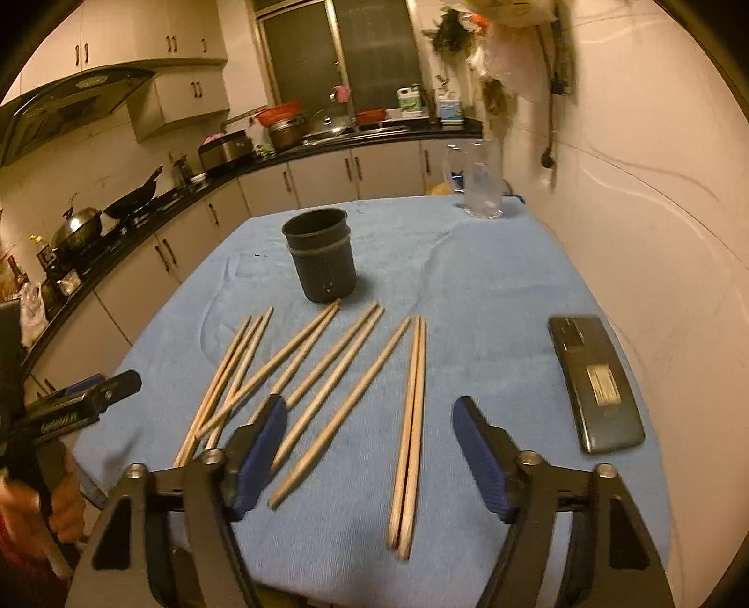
(1) Suppose the image is mirrored across its vertical midline. Is the phone then right or left of centre?
Solution: left
(2) To get the phone out of the picture by the shortest sideways route, do I slide it left or right?
Solution: right
